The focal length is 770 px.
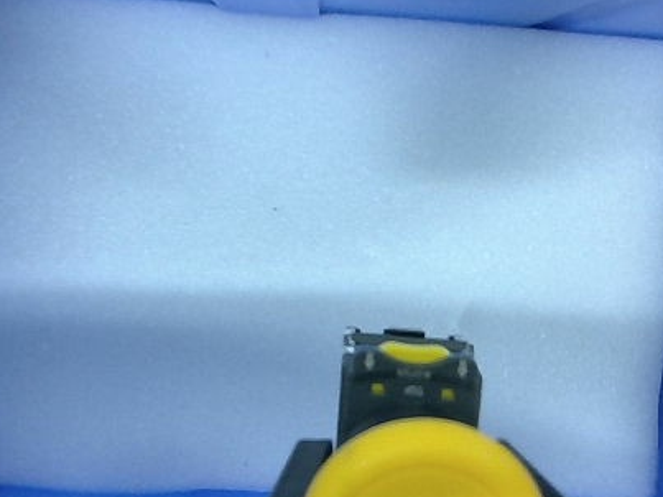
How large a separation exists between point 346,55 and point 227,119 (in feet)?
0.147

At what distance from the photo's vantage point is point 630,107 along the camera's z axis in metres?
0.257

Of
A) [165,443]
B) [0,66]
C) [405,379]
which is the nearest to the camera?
[405,379]

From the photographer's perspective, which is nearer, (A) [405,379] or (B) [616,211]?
(A) [405,379]

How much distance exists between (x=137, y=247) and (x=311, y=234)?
59 millimetres

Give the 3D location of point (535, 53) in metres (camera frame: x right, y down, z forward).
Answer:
(0.068, -0.065, 0.253)

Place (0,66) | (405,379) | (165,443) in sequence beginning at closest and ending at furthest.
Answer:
1. (405,379)
2. (0,66)
3. (165,443)

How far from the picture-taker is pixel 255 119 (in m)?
0.254

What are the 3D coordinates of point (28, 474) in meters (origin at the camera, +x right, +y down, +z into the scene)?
(-0.106, 0.079, 0.274)

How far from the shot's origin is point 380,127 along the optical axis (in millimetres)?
256

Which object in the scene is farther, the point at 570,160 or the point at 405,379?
the point at 570,160

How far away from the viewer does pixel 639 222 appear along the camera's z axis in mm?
264

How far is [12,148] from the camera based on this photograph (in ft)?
0.828

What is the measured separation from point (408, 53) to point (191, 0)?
73 mm

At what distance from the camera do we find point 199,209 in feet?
0.850

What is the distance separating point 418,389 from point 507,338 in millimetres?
125

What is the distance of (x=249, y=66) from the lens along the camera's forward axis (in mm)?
250

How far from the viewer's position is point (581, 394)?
27.5cm

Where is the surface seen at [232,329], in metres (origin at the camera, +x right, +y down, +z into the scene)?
(-0.034, 0.028, 0.267)

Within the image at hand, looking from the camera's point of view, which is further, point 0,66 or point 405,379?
point 0,66

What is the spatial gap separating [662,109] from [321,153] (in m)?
0.117

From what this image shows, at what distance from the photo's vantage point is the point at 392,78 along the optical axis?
0.829 feet
